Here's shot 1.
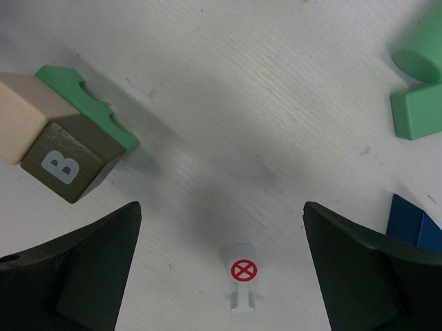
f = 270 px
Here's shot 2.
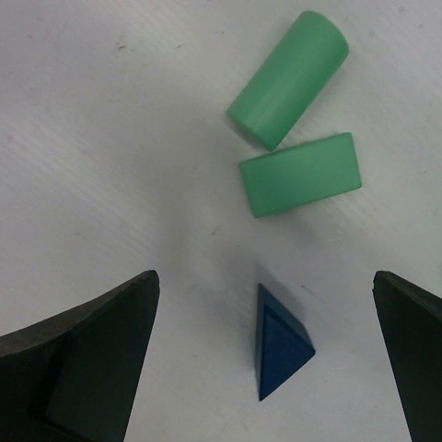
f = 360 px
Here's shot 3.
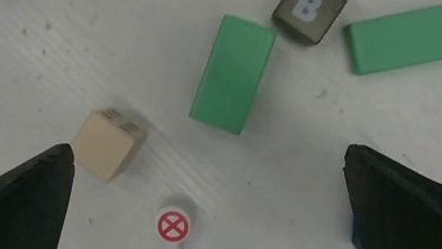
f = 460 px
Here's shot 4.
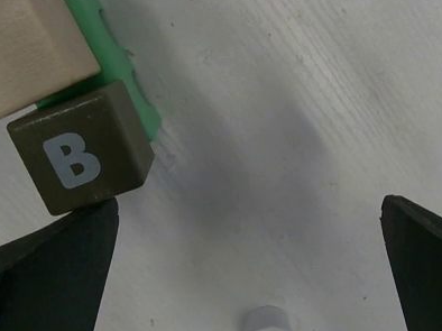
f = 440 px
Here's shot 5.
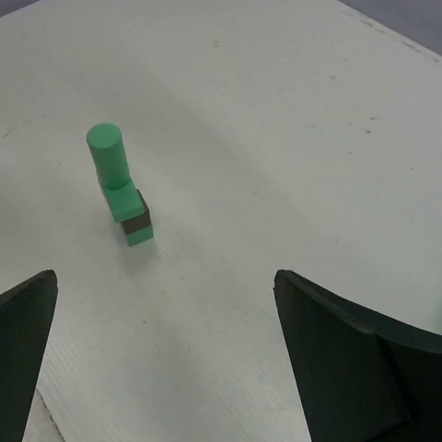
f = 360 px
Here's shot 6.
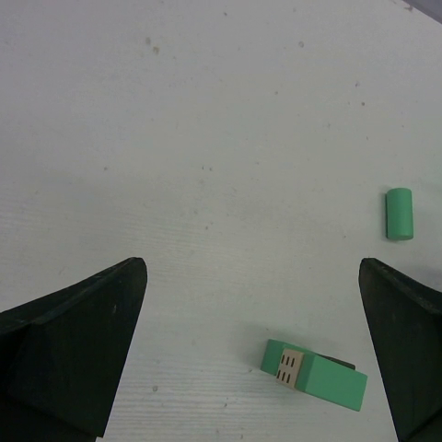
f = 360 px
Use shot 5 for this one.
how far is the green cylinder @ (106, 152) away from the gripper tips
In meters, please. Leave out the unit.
0.176
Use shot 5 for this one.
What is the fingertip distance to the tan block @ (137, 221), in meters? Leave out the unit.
0.210
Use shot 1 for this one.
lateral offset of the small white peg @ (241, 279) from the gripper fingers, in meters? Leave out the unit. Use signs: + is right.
0.012
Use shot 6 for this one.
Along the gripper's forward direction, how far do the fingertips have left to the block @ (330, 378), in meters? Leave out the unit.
0.017
